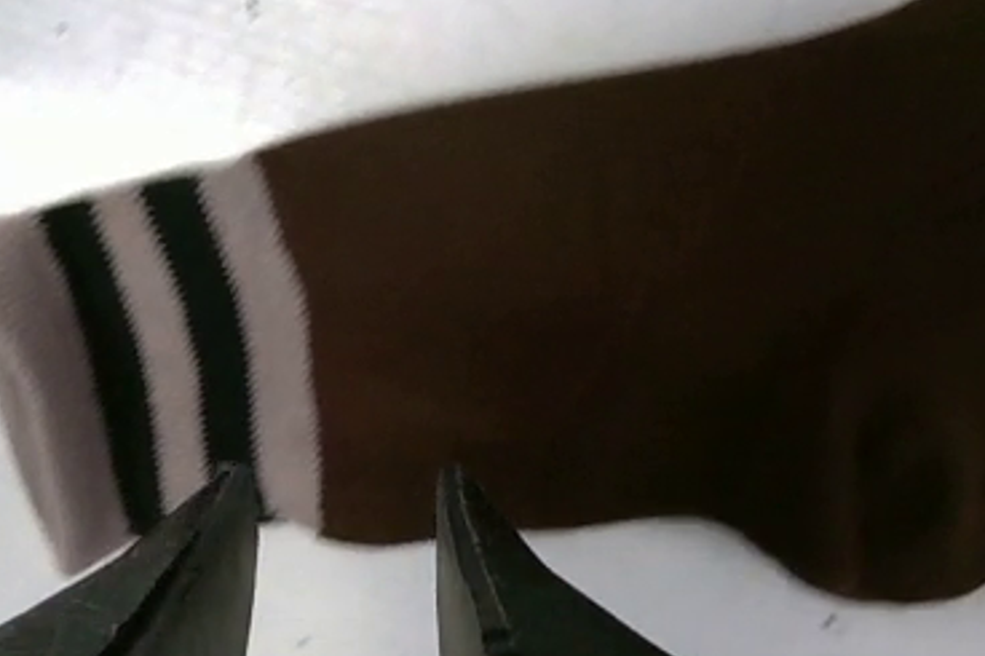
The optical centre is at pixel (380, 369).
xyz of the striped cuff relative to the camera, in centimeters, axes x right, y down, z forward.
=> [-4.6, -1.0, 19.8]
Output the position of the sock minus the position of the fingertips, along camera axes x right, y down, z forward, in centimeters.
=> [7.9, -3.1, 2.2]
